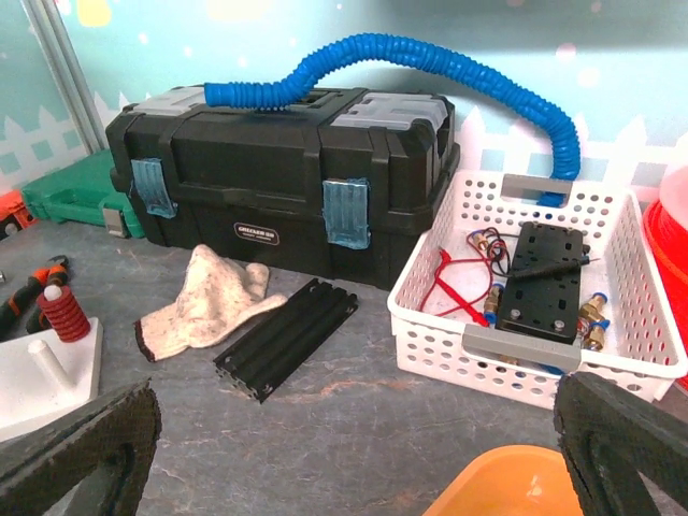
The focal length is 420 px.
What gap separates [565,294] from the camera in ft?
1.338

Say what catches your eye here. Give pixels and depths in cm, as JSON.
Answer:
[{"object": "bare peg", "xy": [43, 363], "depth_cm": 33.6}]

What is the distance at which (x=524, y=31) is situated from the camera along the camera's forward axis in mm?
460

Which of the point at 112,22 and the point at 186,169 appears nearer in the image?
the point at 186,169

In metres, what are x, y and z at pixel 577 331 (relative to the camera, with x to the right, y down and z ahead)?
(0.225, 0.072, 0.393)

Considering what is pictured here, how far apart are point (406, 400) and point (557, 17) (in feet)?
1.400

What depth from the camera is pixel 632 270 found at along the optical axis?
0.400m

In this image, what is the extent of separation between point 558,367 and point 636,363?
0.161 ft

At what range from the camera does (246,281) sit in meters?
0.472

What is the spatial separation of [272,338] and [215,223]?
18.3 cm

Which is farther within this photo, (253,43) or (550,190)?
(253,43)

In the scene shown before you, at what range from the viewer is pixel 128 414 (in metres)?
0.086

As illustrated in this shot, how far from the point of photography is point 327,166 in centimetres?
40.5

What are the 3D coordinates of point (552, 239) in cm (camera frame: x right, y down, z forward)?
(24.8, -2.0, 48.8)

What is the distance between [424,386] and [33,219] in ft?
2.203

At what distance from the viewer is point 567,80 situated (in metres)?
0.470

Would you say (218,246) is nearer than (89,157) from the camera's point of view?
Yes

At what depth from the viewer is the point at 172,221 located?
21.00 inches
